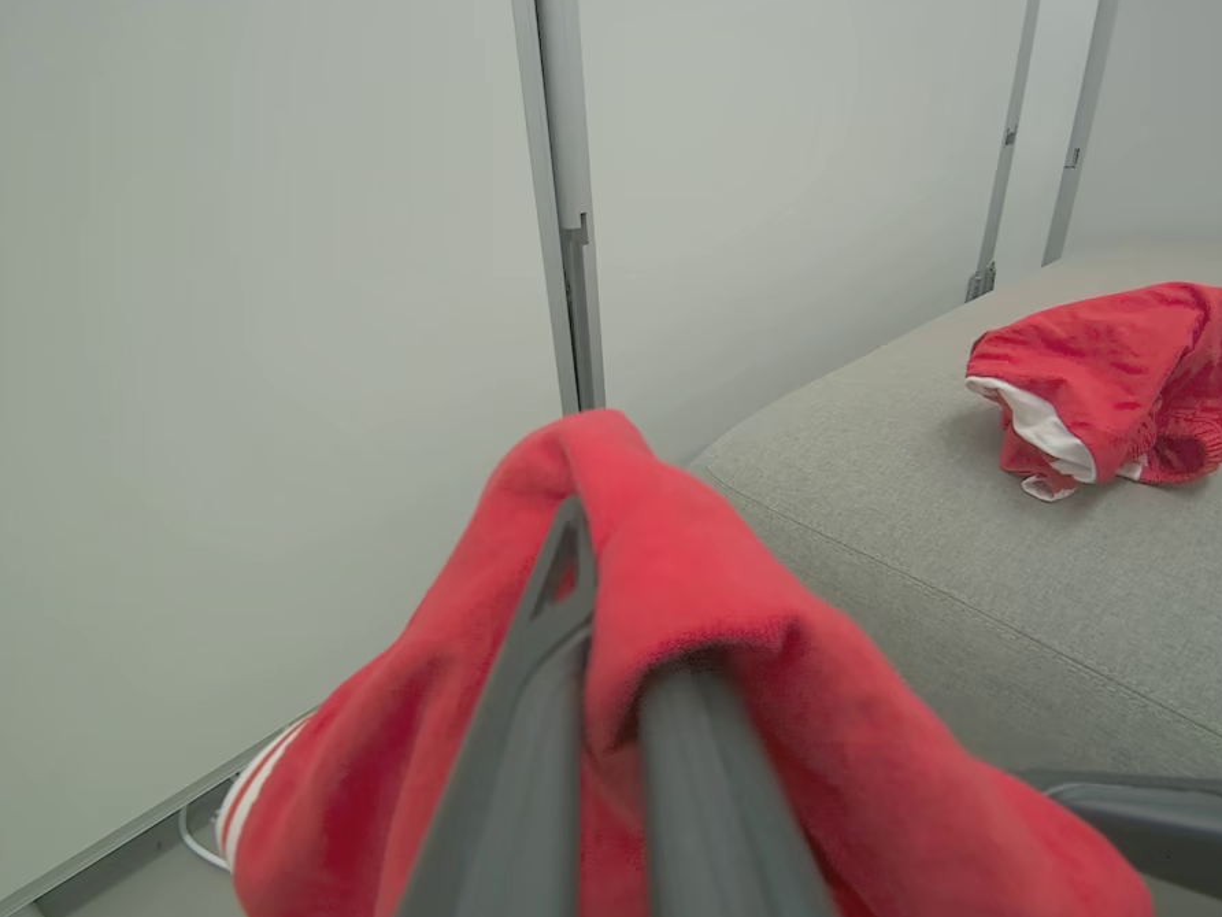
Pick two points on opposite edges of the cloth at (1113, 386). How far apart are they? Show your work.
Real span ≈ 12.7 cm
Endpoints: (1095, 299), (1133, 479)
Apparent span = √((1133 - 1095)² + (479 - 299)²) = 184 px
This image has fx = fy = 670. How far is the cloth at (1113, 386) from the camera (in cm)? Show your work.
Distance from the camera = focal length × real span / apparent span = 670 × 12.7 / 184 = 46.2 cm
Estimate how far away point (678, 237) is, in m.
0.836
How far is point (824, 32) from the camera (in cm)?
86.4
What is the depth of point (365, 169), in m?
0.563
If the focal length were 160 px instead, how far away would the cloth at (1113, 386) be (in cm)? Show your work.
Distance from the camera = focal length × real span / apparent span = 160 × 12.7 / 184 = 11.0 cm
